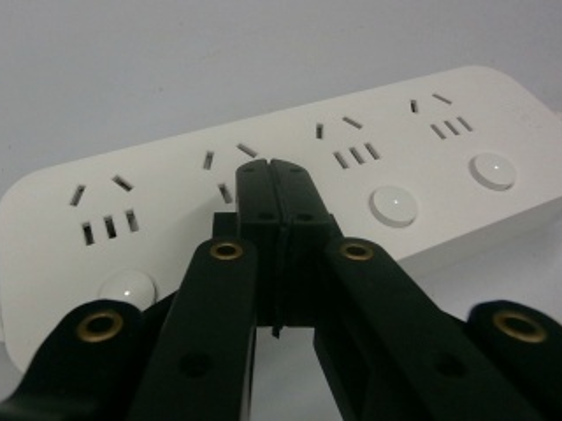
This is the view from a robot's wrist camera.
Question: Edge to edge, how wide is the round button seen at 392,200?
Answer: I'd say 1.4 centimeters.

